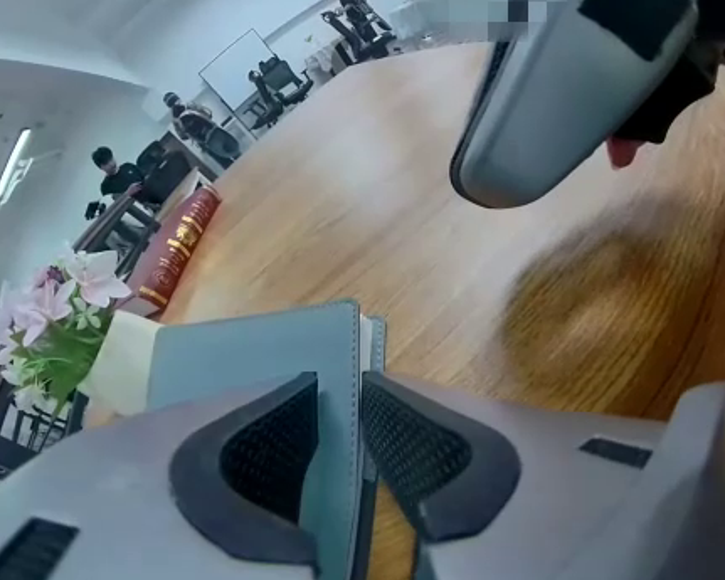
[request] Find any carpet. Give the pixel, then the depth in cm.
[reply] No carpet in view, so I can't say.
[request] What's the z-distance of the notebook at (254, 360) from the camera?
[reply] Roughly 13.9 centimetres
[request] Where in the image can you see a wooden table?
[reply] (465, 209)
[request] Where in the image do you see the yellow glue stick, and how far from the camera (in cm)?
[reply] I don't see a yellow glue stick.
